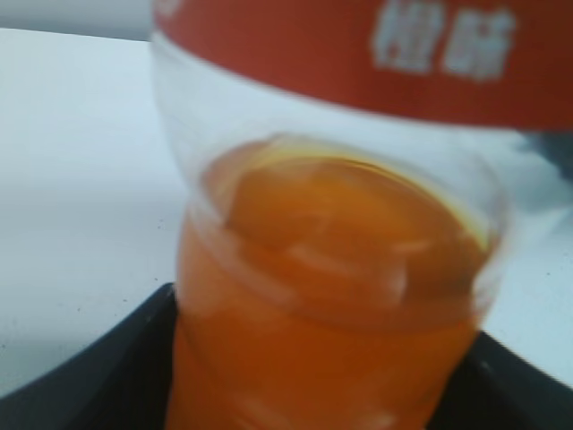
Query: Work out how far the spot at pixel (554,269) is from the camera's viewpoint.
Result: ~211 mm
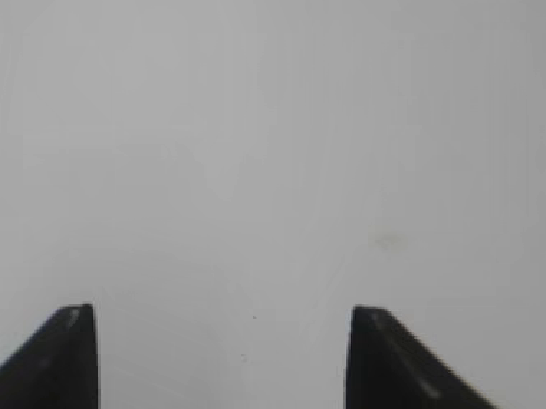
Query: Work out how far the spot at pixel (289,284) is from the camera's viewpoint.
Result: ~335 mm
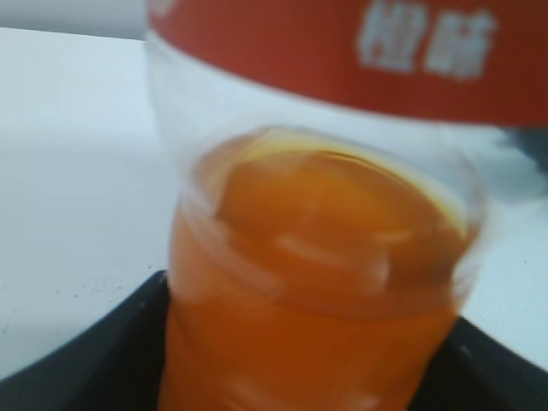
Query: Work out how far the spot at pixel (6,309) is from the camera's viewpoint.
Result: ~158 mm
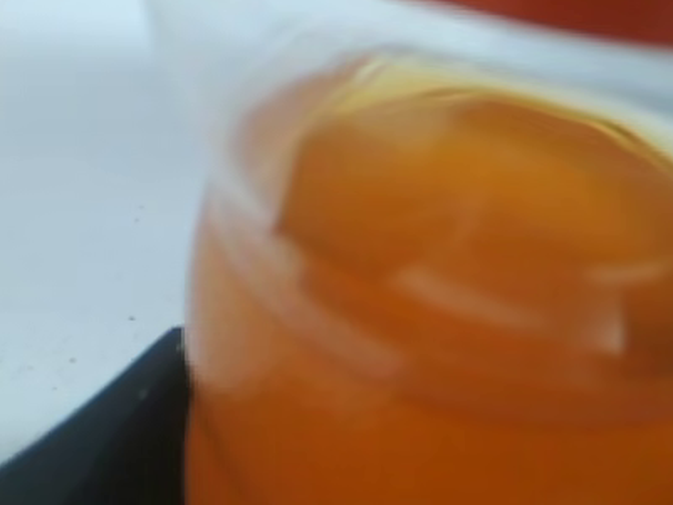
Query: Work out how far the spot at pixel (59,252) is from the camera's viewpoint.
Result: ~199 mm
